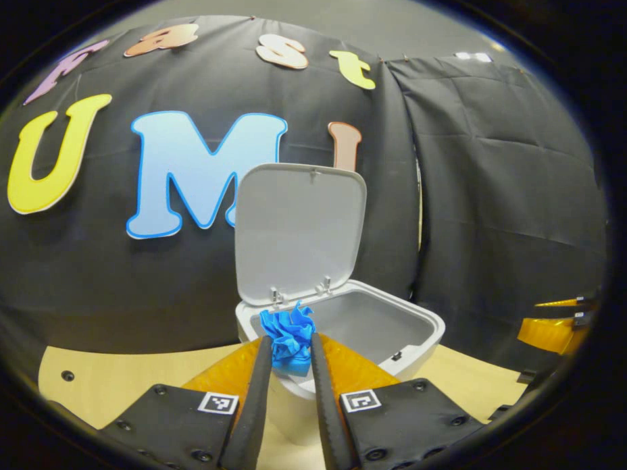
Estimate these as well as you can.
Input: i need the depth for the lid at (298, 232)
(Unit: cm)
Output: 28.8 cm.
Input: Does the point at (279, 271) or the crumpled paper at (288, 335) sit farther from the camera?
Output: The point at (279, 271).
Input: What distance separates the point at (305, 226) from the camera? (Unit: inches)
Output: 11.5 in.
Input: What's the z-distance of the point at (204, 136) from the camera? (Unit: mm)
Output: 380 mm.
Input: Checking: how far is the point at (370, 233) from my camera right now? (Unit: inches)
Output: 26.6 in.
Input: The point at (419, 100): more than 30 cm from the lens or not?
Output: Yep.
